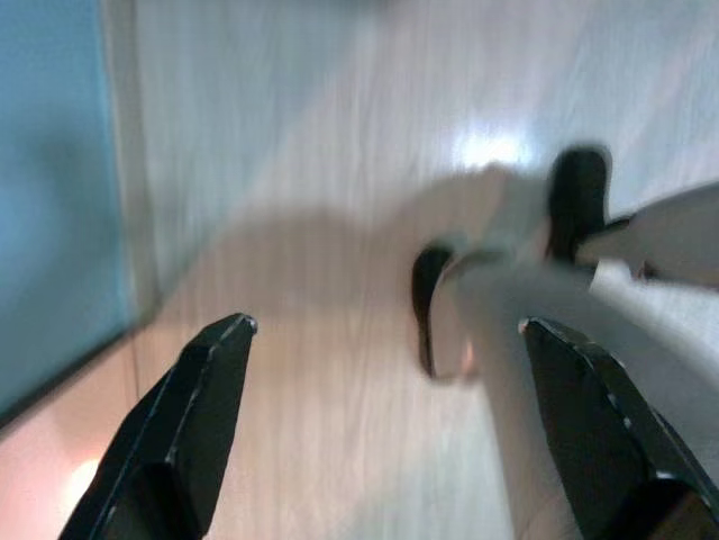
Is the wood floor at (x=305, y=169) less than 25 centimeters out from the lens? no
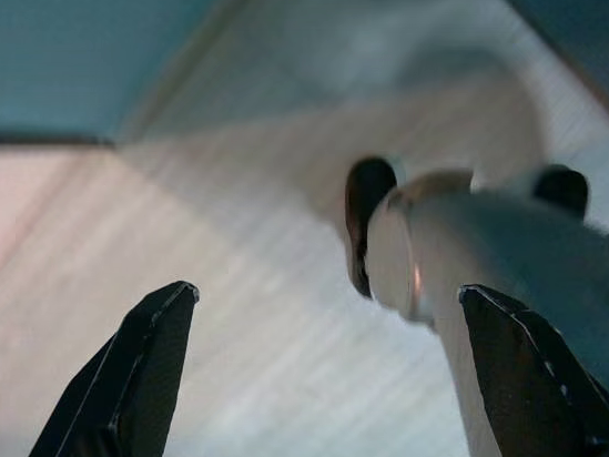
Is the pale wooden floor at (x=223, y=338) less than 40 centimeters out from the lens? no
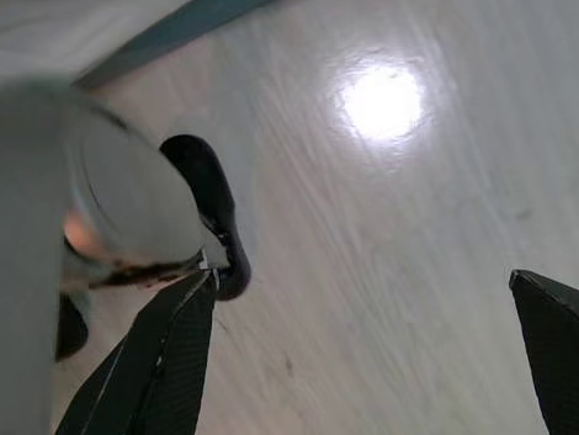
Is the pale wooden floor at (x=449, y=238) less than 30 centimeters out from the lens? no
